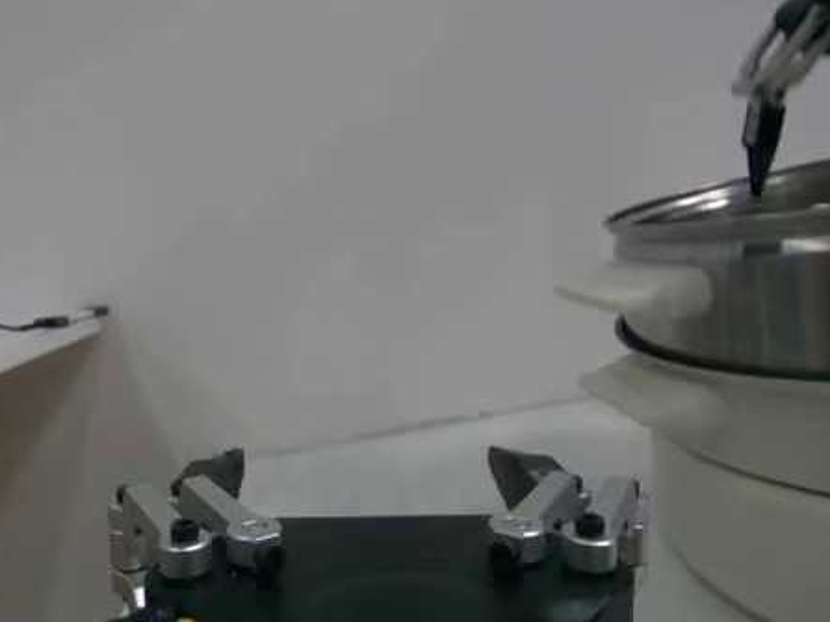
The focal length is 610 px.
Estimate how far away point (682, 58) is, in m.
0.61
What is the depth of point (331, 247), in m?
0.68
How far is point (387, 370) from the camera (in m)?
0.70
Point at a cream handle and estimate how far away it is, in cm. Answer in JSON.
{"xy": [667, 292], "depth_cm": 29.0}
